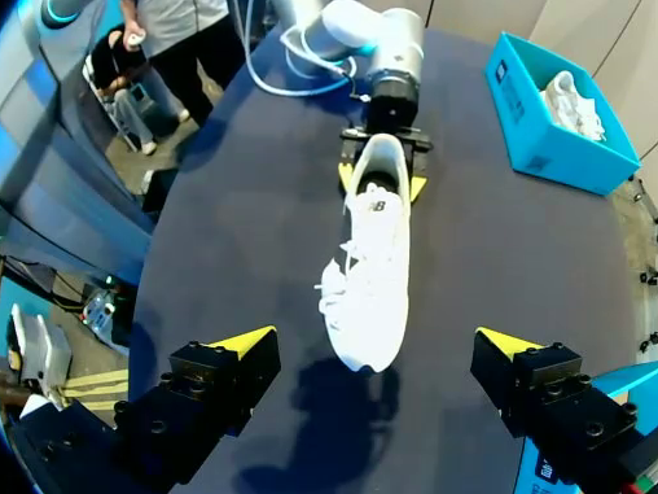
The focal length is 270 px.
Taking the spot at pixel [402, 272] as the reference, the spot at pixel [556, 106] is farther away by 12.3 centimetres.
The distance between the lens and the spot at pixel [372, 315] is 28.3 centimetres.
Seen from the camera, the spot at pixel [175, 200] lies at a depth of 44.2 centimetres.
